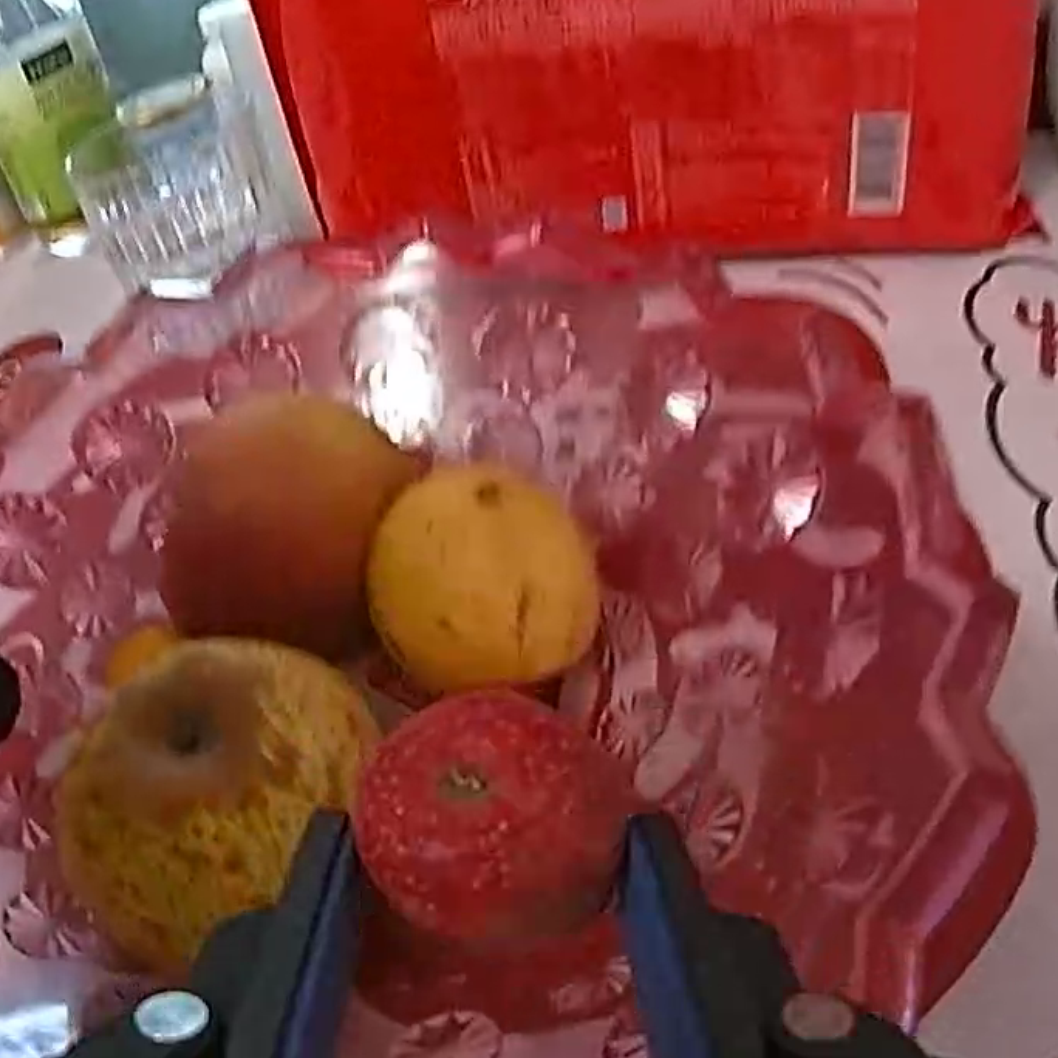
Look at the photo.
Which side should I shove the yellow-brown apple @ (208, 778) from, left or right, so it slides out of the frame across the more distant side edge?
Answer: left
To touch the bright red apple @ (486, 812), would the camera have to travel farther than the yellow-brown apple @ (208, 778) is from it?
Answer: no
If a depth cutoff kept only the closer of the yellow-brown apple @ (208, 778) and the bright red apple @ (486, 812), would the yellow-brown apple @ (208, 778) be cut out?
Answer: yes
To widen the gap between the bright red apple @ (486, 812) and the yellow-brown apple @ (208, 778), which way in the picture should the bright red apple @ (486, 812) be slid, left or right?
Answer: right
